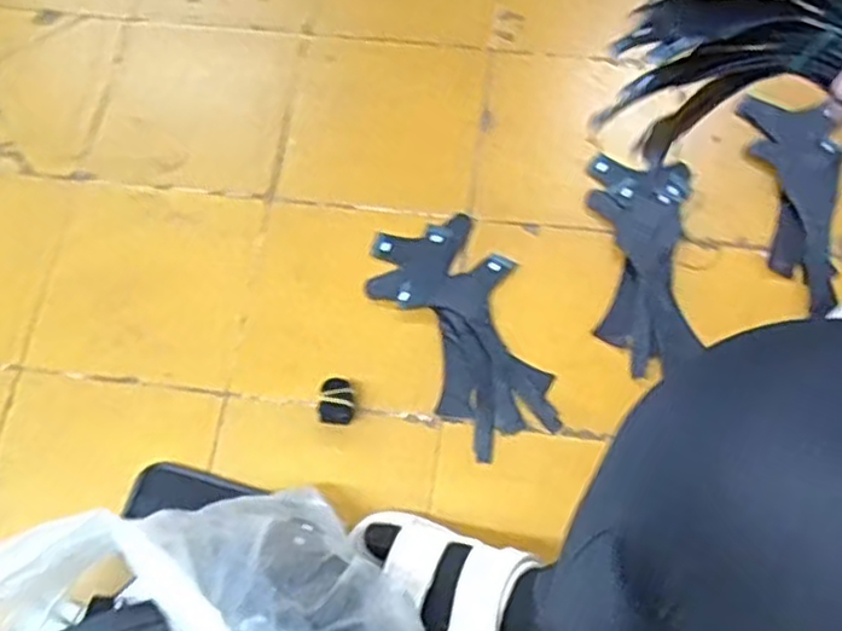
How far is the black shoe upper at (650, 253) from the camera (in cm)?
78.6
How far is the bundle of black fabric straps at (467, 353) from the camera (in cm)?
77.2
